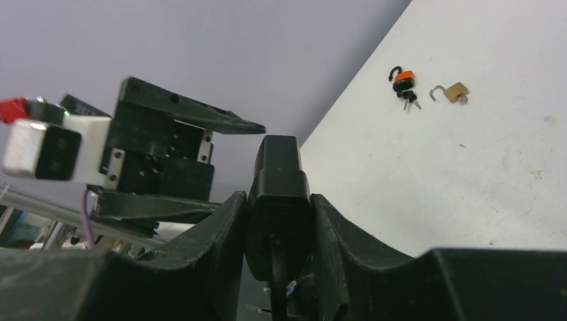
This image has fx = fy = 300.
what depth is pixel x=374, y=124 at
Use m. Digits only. 0.733
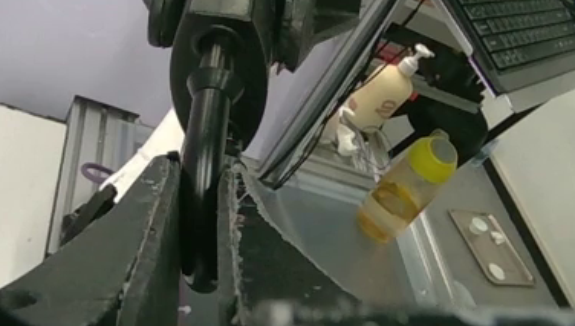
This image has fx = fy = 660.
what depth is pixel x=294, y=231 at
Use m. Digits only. 0.931
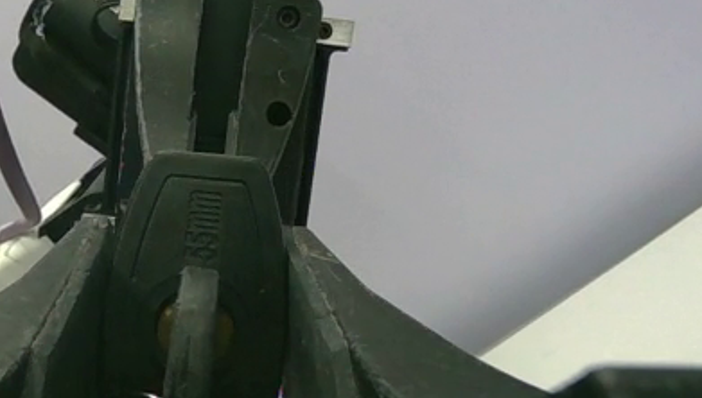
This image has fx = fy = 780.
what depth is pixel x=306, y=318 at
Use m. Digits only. 0.110
